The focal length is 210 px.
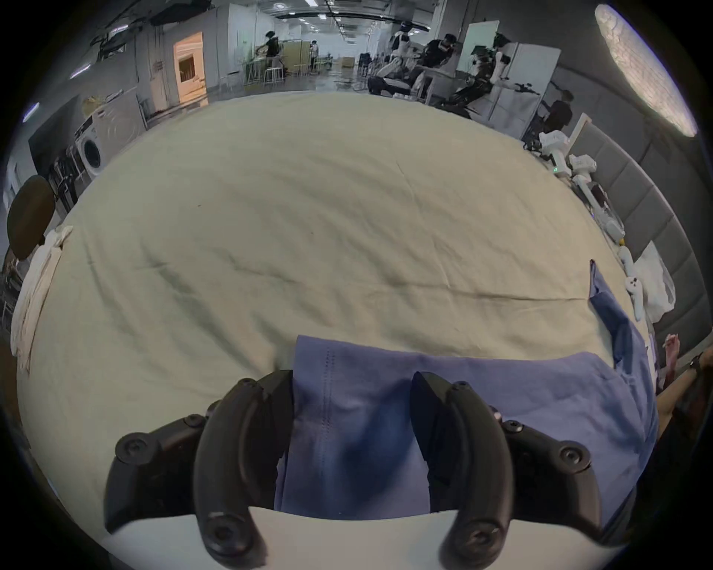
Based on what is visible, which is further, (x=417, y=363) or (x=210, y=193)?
(x=210, y=193)

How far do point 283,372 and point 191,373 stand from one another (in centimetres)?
5.3

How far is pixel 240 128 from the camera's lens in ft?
0.815

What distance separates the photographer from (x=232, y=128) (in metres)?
0.247

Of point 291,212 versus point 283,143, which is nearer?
point 291,212

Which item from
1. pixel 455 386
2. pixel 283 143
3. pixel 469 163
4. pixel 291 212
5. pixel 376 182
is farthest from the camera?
pixel 469 163

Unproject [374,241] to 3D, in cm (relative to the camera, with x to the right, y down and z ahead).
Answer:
(1.2, -3.0, 14.2)

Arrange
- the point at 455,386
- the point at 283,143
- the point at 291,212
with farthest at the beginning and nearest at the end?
the point at 283,143 → the point at 291,212 → the point at 455,386

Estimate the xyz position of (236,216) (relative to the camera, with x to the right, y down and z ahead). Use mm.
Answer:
(-93, -53, 140)

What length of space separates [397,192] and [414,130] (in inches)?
9.43

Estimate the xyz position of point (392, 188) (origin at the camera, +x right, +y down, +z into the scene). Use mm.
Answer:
(33, -90, 180)

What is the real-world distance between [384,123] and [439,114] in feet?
1.119

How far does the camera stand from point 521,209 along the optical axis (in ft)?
0.702

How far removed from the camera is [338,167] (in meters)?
0.189

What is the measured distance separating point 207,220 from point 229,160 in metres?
0.110

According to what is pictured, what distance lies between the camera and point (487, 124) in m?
1.625

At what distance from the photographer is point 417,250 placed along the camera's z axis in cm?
14.3

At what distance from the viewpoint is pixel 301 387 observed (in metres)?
0.097

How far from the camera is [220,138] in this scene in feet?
0.742

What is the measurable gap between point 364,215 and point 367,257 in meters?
0.042

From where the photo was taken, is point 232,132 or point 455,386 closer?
point 455,386

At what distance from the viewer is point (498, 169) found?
28.0cm

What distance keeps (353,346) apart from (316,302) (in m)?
0.031
